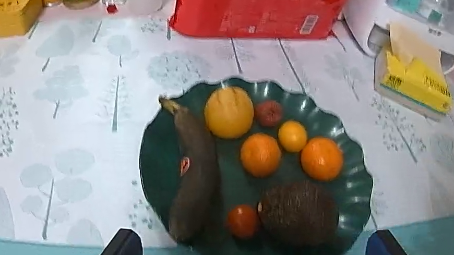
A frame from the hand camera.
the large yellow-orange citrus at (229,112) observed depth: 32.1 cm
the large yellow-orange citrus at (229,112) measured width: 5.1 cm
camera-nearest of the small dark red fruit at (269,112) and the small red tomato at (243,220): The small red tomato
closer: the blackened banana at (195,176) or the yellow tissue pack at (414,82): The blackened banana
the tabletop at (7,129) vs the dark rough avocado at (299,213) nearer: The dark rough avocado
width of the small red tomato at (243,220) in scene: 2.8 cm
width of the dark rough avocado at (299,213) in scene: 6.7 cm
